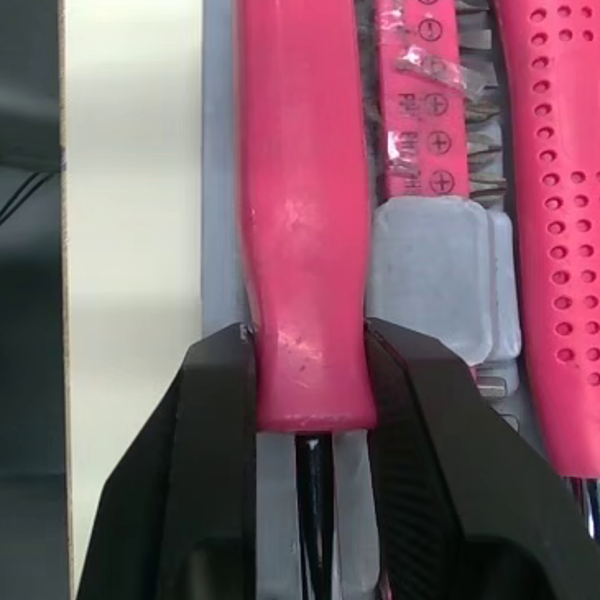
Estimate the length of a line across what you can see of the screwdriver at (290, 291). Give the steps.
True size ≈ 1.8 cm
Endpoints: (247, 294), (363, 287)
Size in the image = √((363 − 247)² + (294 − 287)²) = 116 px
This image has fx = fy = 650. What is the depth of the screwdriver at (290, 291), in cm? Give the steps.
Distance = focal length × true size / size in the image = 650 × 1.8 / 116 = 10.1 cm
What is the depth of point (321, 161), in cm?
9.9
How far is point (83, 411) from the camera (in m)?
0.136
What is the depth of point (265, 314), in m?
0.095
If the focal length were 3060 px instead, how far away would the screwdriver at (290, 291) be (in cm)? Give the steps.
Distance = focal length × true size / size in the image = 3060 × 1.8 / 116 = 47.5 cm
